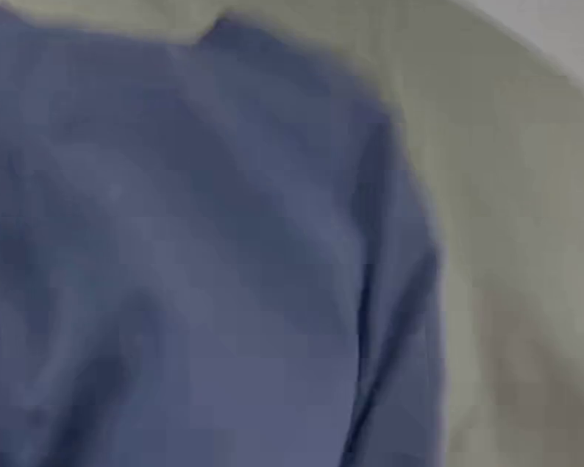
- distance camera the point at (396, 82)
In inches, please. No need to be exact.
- That's 10 in.
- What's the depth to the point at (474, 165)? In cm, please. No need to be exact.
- Somewhere near 22 cm.
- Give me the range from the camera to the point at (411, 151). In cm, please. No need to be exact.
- Close to 22 cm.
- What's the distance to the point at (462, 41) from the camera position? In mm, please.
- Its depth is about 383 mm.
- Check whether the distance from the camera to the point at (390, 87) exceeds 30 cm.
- no
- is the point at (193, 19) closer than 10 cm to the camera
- no
